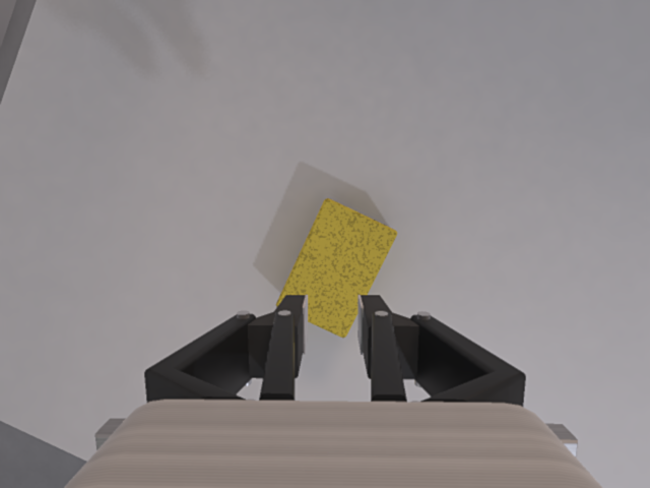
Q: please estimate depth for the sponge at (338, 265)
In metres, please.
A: About 0.286 metres.
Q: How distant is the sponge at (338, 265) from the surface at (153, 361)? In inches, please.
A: About 8.3 inches.
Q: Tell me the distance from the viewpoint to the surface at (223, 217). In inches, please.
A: About 12.7 inches.
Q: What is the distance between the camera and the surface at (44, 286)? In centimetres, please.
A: About 33.6 centimetres.
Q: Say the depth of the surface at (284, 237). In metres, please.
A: About 0.322 metres.
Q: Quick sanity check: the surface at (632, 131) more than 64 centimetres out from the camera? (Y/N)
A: N.
